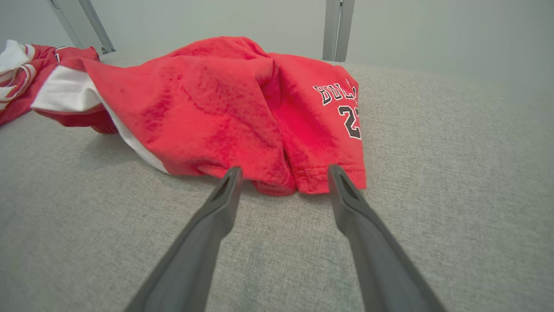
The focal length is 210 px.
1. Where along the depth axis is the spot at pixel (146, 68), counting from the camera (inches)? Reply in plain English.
In this image, the depth of the spot at pixel (146, 68) is roughly 7.1 inches.
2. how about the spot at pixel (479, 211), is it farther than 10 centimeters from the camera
Yes.
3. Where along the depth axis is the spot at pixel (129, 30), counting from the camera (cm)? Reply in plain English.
The spot at pixel (129, 30) is at a depth of 84.4 centimeters.
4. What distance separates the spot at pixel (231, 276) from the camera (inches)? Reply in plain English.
The spot at pixel (231, 276) sits 5.2 inches from the camera.
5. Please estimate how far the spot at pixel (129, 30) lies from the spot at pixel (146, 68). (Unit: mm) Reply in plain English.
The distance of the spot at pixel (129, 30) from the spot at pixel (146, 68) is about 931 millimeters.
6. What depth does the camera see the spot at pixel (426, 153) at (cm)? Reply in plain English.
In camera coordinates, the spot at pixel (426, 153) has a depth of 18.5 centimeters.
